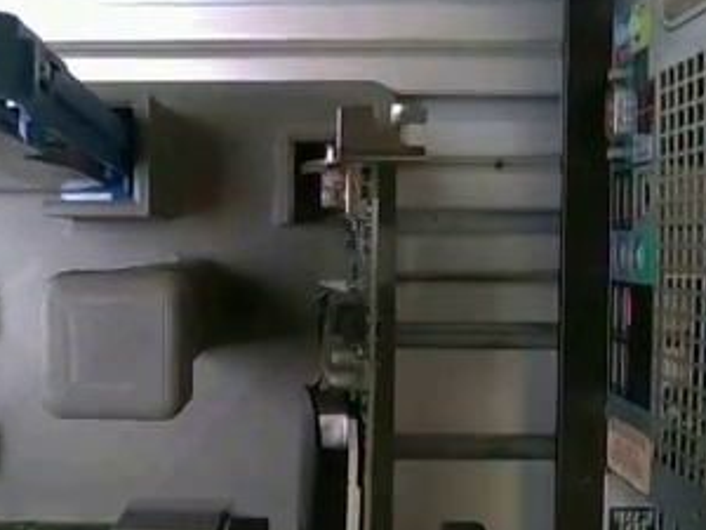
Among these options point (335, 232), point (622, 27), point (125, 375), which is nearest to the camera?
point (125, 375)

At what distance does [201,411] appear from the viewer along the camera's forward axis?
319mm

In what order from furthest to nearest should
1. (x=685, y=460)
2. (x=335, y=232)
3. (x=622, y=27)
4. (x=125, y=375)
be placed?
(x=335, y=232) > (x=622, y=27) > (x=685, y=460) > (x=125, y=375)

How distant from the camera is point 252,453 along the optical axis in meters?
0.32

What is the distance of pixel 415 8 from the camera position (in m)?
0.33

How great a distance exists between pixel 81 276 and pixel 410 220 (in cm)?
16.9

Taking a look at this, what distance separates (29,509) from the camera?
316mm

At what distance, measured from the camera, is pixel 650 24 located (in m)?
0.28

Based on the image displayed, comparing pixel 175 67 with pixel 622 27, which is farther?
pixel 175 67

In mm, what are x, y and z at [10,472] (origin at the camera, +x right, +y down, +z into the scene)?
(-120, 73, 315)

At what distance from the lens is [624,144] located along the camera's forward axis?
0.30m

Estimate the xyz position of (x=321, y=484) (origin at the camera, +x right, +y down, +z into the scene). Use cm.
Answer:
(-0.9, 5.9, 24.7)

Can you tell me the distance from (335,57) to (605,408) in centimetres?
15.1

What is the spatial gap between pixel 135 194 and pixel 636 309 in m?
0.16

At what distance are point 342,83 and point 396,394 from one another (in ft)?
0.36

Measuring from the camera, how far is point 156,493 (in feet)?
1.04

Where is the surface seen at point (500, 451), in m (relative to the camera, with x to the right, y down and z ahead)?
(0.052, 0.066, 0.331)

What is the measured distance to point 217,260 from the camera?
319 millimetres

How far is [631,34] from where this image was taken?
0.969ft

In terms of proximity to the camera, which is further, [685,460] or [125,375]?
[685,460]

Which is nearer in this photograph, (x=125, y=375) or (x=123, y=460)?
(x=125, y=375)

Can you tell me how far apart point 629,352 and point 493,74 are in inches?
4.21

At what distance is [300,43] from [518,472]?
16.9 centimetres
